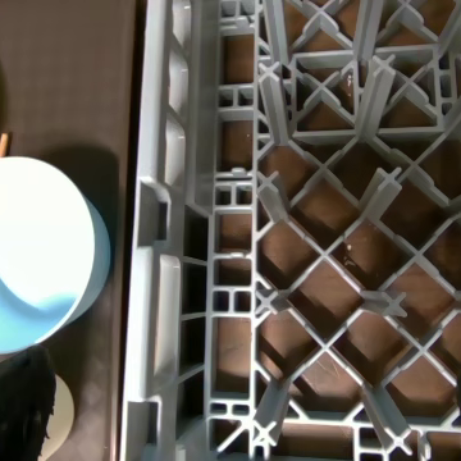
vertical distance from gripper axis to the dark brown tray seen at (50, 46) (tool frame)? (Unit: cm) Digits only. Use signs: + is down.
-6.7
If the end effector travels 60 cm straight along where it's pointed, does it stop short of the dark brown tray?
no
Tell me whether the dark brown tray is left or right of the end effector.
left
